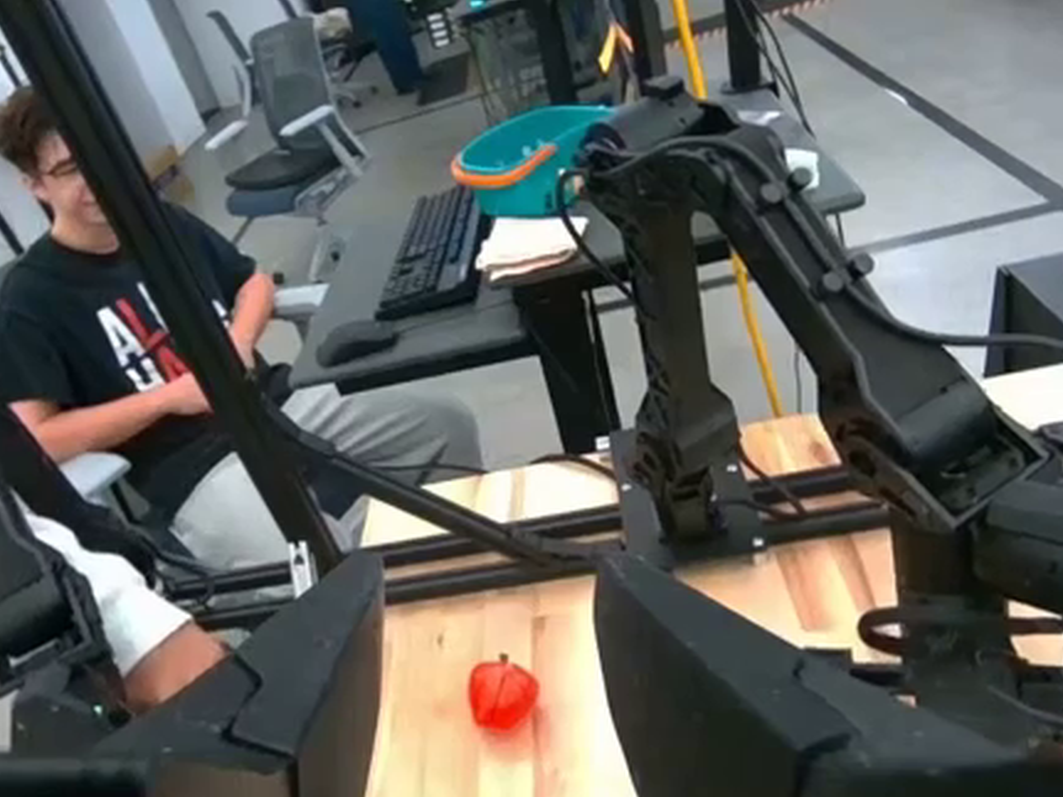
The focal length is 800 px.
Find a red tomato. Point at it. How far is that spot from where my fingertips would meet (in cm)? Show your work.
Where the fingertips would meet: pixel (500, 581), depth ≈ 10.9 cm
Red tomato: pixel (506, 689), depth ≈ 66.1 cm
Forward = object depth - fingertip depth = 66.1 - 10.9 = 55.2 cm
Right of the fingertips ≈ 5.9 cm
Down from the fingertips ≈ 18.4 cm
Distance = sqrt(forward^2 + right^2 + down^2) = sqrt(55.2^2 + 5.9^2 + 18.4^2) = 58.5 cm
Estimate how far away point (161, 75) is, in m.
4.502
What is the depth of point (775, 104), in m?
1.172
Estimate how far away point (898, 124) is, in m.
3.388
